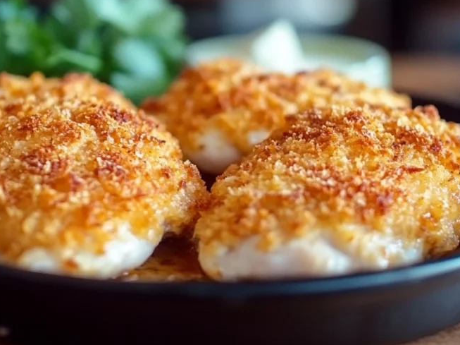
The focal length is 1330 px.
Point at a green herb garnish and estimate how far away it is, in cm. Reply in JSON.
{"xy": [72, 41], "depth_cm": 58.3}
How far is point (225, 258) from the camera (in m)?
0.395
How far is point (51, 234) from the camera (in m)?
0.393
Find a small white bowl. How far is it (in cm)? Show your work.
Pixel: (315, 54)
Edge pixels: (190, 44), (389, 62)
Span in the image = √((389 − 190)² + (62 − 44)²) = 200 px
True span ≈ 9.4 cm
Depth = focal length × true span ÷ span in the image = 1330 × 9.4 ÷ 200 = 62.5 cm
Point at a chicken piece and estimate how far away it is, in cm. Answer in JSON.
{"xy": [48, 185], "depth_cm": 40.8}
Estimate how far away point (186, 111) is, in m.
0.495
